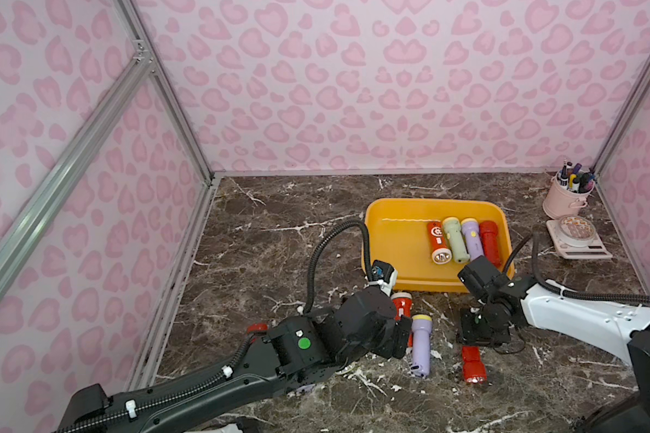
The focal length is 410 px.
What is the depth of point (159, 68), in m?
0.974
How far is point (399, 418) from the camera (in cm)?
80.5
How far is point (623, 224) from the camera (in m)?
1.159
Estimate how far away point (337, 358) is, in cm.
54.1
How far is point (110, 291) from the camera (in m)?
0.857
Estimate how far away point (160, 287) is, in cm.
103.9
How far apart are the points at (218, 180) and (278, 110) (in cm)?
31.3
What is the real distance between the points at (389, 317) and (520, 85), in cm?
76.7
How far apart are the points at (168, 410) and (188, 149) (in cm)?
87.2
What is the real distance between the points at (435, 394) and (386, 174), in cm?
63.3
